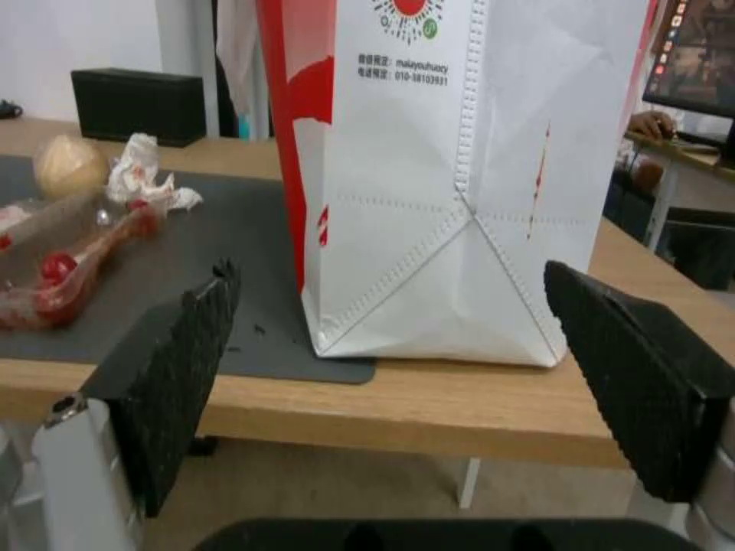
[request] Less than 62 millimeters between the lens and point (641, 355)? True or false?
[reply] False
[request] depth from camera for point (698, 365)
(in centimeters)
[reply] Roughly 7.5 centimeters from the viewpoint.
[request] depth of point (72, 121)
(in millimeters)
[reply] Maybe 850 millimeters.
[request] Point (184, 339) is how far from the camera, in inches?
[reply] Estimated at 3.4 inches.
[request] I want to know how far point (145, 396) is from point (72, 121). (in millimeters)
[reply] I get 1047 millimeters.
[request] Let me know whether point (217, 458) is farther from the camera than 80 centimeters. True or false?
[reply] True
